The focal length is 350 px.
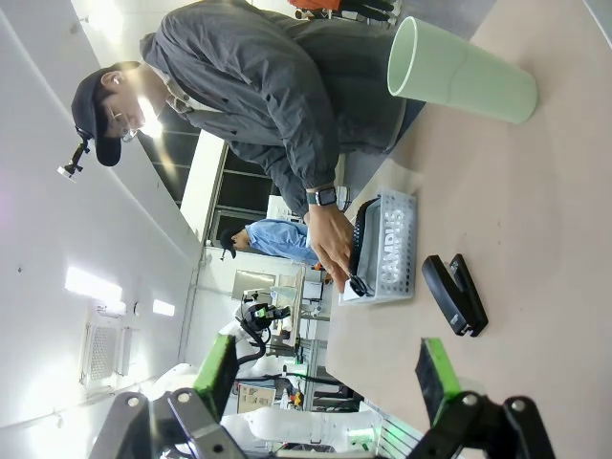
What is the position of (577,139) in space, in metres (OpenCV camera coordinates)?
(0.251, -0.092, 0.244)

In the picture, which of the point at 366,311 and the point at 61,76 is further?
the point at 61,76

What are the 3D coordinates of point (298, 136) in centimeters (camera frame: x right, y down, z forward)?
(-1.5, -18.2, 60.3)

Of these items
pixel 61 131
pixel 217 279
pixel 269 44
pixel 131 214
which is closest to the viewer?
pixel 269 44

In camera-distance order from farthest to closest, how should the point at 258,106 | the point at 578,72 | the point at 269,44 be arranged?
the point at 258,106 → the point at 269,44 → the point at 578,72

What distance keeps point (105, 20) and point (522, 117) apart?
3.344m

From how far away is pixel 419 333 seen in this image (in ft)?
1.766

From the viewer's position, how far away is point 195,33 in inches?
23.14

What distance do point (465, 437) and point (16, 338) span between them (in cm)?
241.9

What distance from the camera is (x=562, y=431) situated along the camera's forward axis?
20.4 cm

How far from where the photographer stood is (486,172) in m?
0.403

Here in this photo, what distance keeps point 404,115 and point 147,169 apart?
129.73 inches

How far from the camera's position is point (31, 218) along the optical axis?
1.684 m

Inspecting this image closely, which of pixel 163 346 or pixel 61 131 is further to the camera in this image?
pixel 163 346

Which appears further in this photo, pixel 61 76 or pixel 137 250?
pixel 137 250

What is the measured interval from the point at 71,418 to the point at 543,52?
3.147m

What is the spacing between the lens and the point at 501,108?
1.021 ft

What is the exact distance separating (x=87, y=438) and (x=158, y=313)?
2043mm

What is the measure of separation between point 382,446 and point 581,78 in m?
0.991

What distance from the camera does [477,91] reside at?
297 mm

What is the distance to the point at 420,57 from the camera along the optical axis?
27.8cm

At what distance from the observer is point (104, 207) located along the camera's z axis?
2.624 metres

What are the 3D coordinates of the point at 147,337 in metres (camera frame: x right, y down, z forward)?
(-1.924, 1.198, 3.771)
